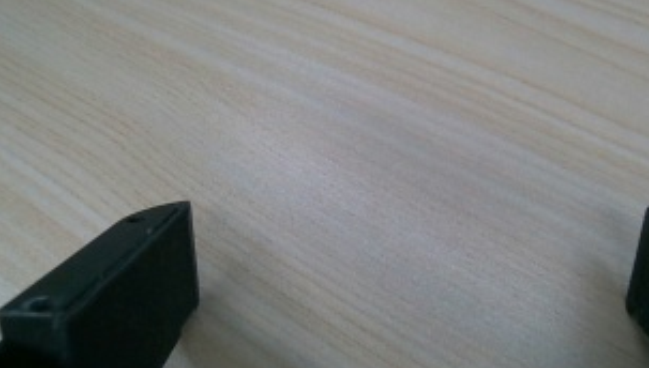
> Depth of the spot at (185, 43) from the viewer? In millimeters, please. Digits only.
141
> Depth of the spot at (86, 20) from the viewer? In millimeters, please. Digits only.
148
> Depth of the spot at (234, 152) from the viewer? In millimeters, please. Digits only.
124
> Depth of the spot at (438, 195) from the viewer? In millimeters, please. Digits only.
113
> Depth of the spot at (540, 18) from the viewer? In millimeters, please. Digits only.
135
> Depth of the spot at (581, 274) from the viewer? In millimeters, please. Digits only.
102
